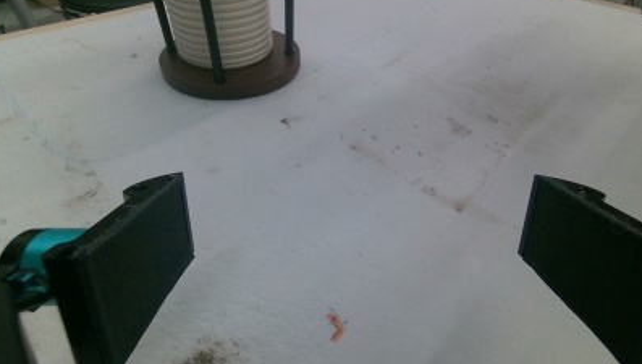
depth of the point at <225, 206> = 17.7 cm.
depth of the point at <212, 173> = 19.3 cm.
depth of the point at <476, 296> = 14.8 cm.
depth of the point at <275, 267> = 15.3 cm.
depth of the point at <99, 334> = 5.9 cm.
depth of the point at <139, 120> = 22.4 cm.
